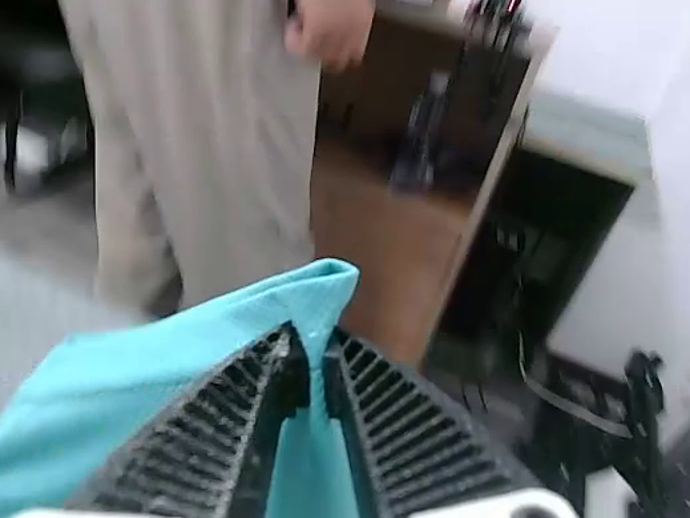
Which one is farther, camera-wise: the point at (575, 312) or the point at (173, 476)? point at (575, 312)
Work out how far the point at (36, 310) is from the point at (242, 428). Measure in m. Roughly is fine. 0.4
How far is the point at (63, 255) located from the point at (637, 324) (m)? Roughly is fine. 1.3
